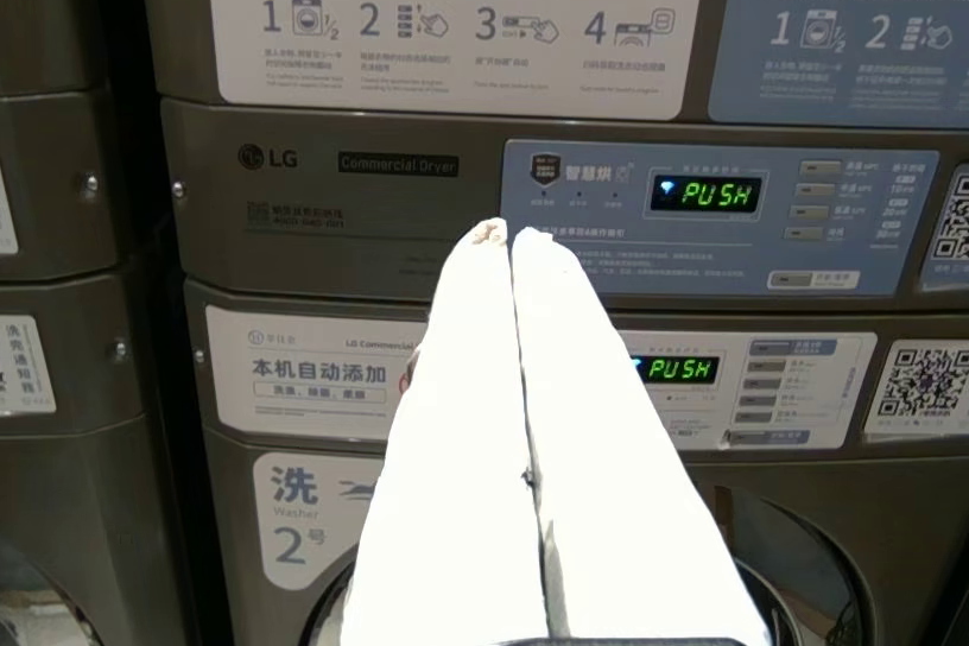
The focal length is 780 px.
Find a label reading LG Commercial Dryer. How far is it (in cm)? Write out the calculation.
Location: (413, 26)
Edges: (212, 18), (692, 37)
Size in pixels = sqrt((692 - 212)**2 + (37 - 18)**2) = 480 px
Physical size ~ 28.5 cm
Distance from the camera = focal length * physical size / size in pixels = 780 * 28.5 / 480 = 46.3 cm
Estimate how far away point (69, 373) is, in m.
0.590
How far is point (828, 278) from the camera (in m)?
0.534
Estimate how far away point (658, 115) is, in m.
0.481
